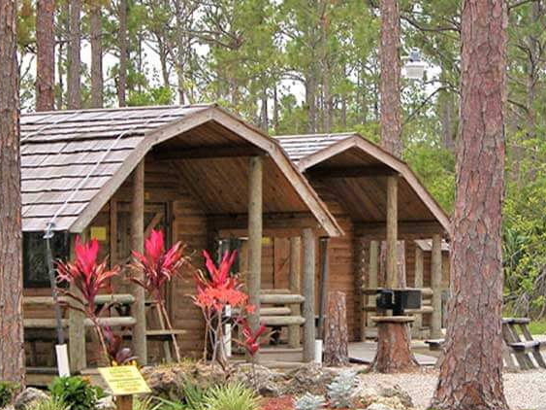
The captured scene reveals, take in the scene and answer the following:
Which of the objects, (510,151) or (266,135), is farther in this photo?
(510,151)

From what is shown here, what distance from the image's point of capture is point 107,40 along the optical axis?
49273 millimetres

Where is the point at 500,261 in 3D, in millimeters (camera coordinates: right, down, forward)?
(2422, 603, 14852)

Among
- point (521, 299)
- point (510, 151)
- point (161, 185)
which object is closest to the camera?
point (161, 185)

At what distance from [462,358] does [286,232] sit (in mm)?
6881

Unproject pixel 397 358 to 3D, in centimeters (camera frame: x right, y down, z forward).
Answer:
(183, 225, 2061)

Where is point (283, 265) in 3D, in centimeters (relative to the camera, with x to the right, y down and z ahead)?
(19, 108, 2500)

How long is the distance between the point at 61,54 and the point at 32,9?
25848 mm

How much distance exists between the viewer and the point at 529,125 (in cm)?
4206

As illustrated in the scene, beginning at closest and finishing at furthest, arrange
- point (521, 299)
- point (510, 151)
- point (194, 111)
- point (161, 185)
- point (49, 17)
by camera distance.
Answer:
point (194, 111), point (161, 185), point (49, 17), point (521, 299), point (510, 151)

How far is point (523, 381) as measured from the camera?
62.4ft

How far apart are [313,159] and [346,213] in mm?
4095

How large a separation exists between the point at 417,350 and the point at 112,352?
12.1m

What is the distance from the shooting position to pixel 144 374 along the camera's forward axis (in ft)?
46.0

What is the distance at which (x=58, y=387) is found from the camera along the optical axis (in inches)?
505

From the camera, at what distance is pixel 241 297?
14160 millimetres

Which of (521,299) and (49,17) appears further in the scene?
(521,299)

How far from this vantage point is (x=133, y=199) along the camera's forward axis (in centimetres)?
1747

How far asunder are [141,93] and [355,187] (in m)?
16.5

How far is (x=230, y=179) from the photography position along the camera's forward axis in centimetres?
2099

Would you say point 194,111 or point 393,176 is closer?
point 194,111

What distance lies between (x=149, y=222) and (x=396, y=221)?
4.26 m

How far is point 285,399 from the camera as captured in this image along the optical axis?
15178 millimetres
